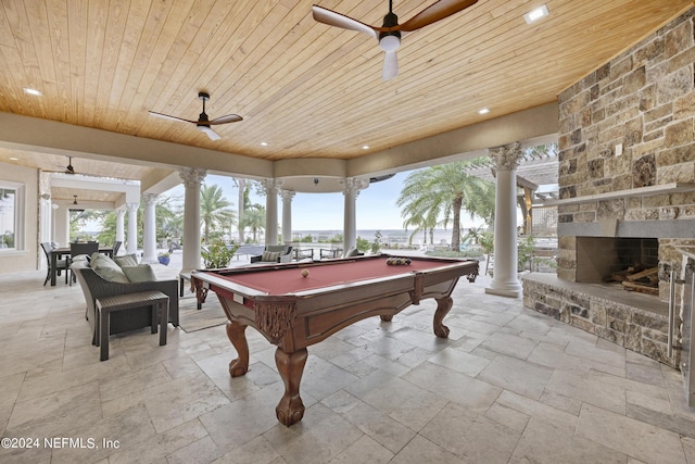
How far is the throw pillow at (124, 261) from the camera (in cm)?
449.4
